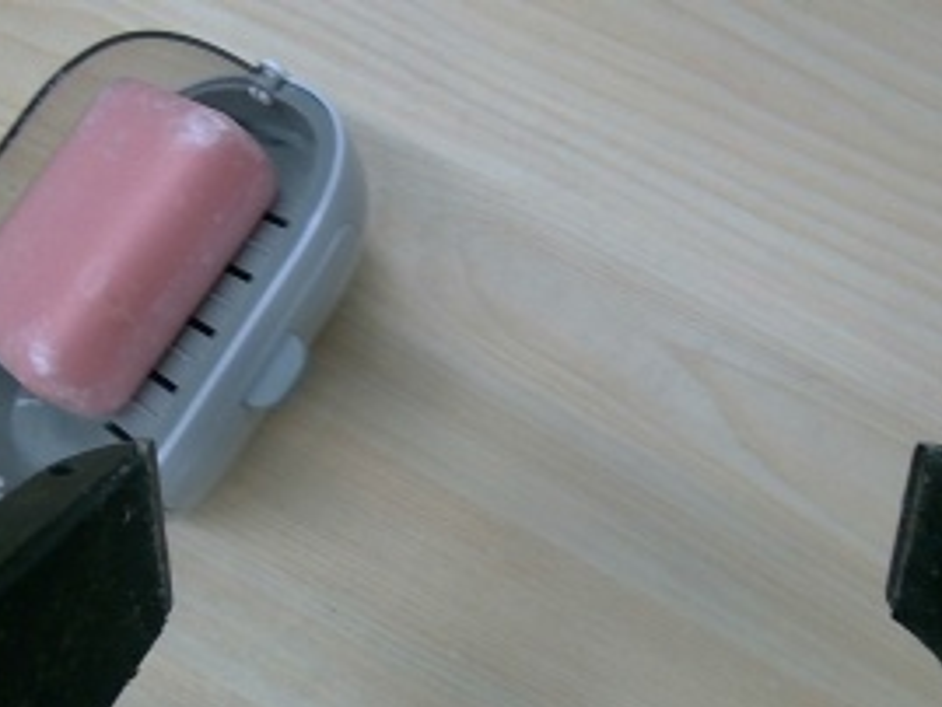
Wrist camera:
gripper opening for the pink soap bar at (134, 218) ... 0.05 m
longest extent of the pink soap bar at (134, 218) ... 0.08 m
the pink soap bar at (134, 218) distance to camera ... 0.17 m
